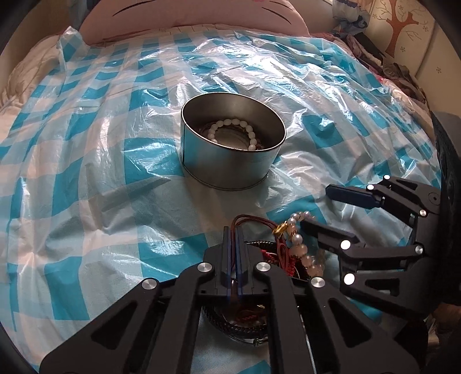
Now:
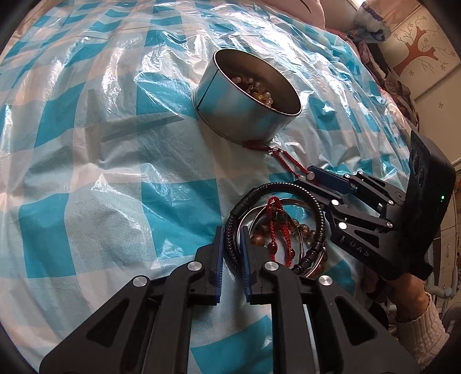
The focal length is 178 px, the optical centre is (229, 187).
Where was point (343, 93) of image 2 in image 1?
[341, 99]
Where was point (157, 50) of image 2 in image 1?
[140, 113]
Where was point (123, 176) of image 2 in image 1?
[123, 240]
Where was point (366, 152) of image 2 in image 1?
[380, 154]
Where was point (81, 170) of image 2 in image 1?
[90, 236]
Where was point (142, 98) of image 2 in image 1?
[128, 168]
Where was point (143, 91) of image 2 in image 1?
[129, 160]
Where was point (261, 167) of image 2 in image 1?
[254, 208]
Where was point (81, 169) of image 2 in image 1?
[90, 236]
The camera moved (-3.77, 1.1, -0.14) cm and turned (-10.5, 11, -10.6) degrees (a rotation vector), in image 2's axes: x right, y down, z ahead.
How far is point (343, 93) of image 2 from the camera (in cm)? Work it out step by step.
In image 1: (341, 99)
Lens distortion: too large to triangulate
Estimated depth ≈ 28.2 cm
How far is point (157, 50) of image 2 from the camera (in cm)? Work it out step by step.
In image 1: (140, 113)
Lens distortion: too large to triangulate
Estimated depth ≈ 14.3 cm
